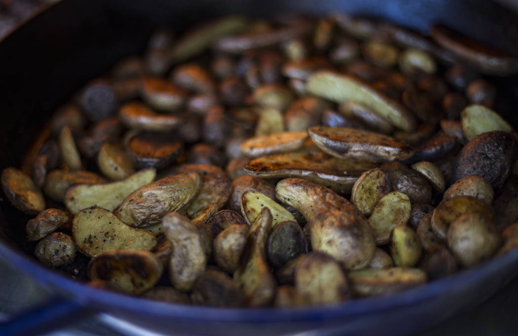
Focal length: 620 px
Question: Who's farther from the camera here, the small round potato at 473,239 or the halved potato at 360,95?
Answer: the halved potato

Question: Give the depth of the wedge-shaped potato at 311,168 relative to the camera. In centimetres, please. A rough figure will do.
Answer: 35 cm

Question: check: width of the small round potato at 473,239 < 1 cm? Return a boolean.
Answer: false

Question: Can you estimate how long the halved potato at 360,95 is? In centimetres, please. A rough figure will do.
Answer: 7 cm

